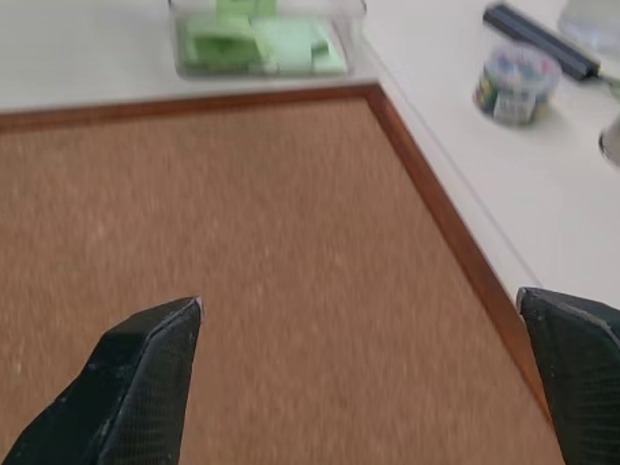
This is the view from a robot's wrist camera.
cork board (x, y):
[235, 325]
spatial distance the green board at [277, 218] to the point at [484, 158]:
Not visible
